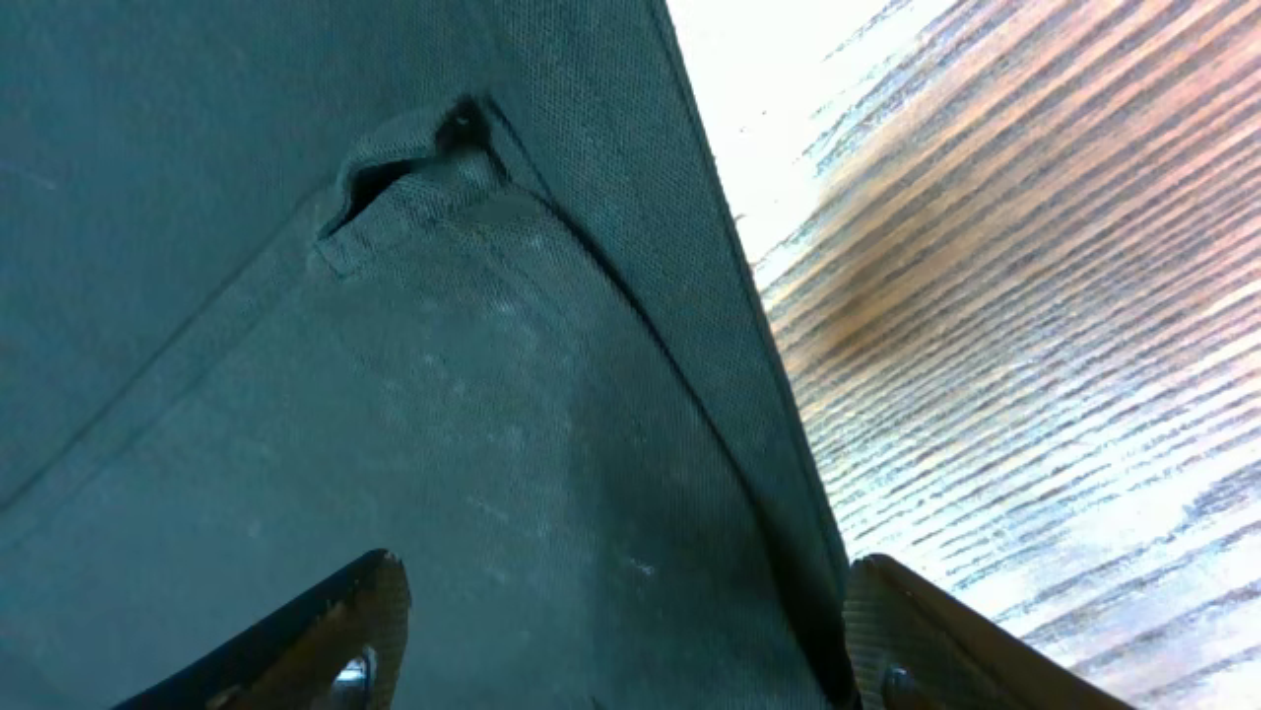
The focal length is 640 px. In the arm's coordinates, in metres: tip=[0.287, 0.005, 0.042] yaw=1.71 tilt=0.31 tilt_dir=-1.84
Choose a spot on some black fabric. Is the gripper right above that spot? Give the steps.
Black fabric: pixel (440, 365)
Spot straight below the gripper: (691, 442)
Offset right in the image: about -0.063 m
Offset up in the image: about 0.011 m
Image right, in the arm's axes = (cos(yaw), sin(yaw)) = (cos(1.71), sin(1.71)) = (-0.139, 0.990)
Image up, in the arm's axes = (-sin(yaw), cos(yaw)) = (-0.990, -0.139)
Move = offset right * image right + offset up * image up = -0.063 * (-0.139, 0.990) + 0.011 * (-0.990, -0.139) = (-0.002, -0.064) m
Goal = tip + move = (0.287, 0.005) + (-0.002, -0.064) = (0.285, -0.059) m
Length of the move = sqrt((-0.002)^2 + (-0.064)^2) = 0.064 m
Lined up (within 0.02 m)? 0.064 >= 0.02, so no
